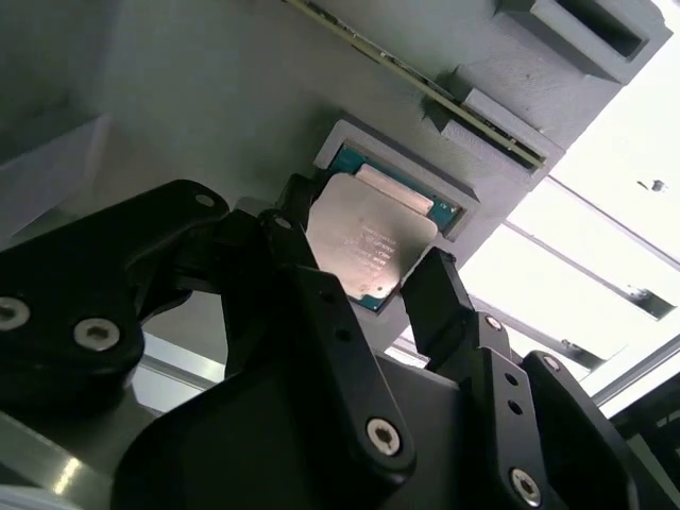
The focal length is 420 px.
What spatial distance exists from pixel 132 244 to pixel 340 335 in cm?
4.3

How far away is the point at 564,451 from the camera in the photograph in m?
0.090

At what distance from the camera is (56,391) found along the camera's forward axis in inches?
2.20

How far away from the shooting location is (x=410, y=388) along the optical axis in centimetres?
8.3

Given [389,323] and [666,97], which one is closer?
[666,97]

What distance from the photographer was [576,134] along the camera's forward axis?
0.465 feet

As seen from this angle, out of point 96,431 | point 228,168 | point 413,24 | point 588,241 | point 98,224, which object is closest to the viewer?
point 96,431

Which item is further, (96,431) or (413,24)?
(413,24)

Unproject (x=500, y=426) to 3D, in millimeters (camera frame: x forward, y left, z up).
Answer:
(75, -29, -31)

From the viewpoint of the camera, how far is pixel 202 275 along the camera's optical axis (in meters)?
0.102

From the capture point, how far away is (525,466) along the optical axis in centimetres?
6.9

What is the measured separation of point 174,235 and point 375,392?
0.053 meters

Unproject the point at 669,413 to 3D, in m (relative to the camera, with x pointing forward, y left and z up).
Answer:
(1.176, -0.937, -0.455)

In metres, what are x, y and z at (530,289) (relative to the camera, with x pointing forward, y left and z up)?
(0.185, -0.085, -0.016)

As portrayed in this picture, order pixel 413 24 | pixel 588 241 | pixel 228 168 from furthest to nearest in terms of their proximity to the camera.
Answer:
pixel 588 241, pixel 228 168, pixel 413 24

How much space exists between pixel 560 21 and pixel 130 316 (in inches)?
4.65

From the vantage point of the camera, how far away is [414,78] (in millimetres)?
115

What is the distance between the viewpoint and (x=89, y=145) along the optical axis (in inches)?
5.69

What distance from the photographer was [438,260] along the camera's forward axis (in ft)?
0.469

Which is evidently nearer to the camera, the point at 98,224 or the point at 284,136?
the point at 98,224

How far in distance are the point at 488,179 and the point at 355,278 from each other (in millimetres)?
60

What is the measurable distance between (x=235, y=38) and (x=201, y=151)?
0.130 ft

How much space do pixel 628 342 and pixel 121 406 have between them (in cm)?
22.1
